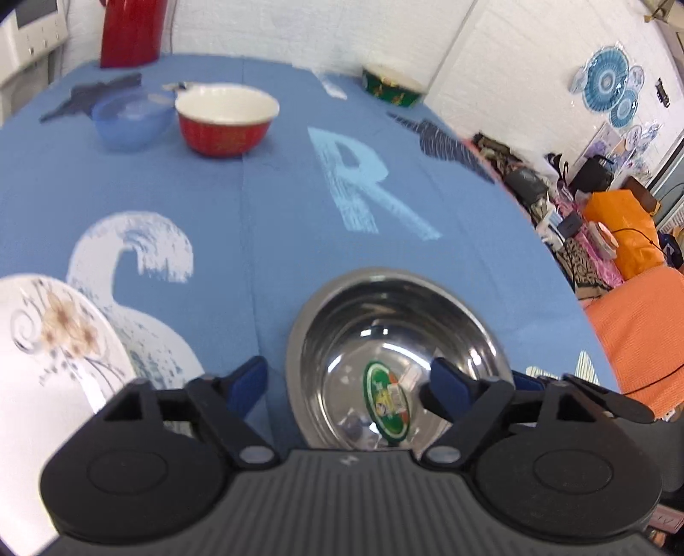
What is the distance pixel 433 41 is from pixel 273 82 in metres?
0.452

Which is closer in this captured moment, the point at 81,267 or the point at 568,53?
the point at 81,267

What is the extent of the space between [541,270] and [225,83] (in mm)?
571

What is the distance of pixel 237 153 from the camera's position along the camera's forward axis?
28.5 cm

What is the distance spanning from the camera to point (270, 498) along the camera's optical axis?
0.047 meters

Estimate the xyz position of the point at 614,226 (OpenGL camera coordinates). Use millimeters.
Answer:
(958, 211, -863)

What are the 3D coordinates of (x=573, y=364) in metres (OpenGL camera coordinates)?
(0.255, -0.092, -0.296)

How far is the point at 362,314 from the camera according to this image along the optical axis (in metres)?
0.191

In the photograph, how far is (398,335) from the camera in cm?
20.4

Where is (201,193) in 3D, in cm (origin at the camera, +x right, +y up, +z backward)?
(-13.4, 8.1, -25.2)

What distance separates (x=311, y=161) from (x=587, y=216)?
45.69 inches

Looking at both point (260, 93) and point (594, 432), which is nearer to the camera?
point (594, 432)

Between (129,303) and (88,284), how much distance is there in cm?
4.0

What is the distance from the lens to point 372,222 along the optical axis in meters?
0.307

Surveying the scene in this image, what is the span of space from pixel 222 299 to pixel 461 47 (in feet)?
2.810

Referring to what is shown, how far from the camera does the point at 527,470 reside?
50 millimetres

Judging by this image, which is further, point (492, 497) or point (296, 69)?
point (296, 69)

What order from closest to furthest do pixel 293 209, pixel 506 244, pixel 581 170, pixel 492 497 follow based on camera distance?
pixel 492 497 < pixel 293 209 < pixel 506 244 < pixel 581 170

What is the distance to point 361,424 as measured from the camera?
0.170 m

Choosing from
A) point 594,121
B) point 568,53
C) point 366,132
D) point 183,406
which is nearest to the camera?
point 183,406

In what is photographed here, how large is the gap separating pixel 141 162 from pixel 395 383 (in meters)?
0.304

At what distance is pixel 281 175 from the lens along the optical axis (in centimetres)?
30.4

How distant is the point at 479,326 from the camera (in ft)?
0.614
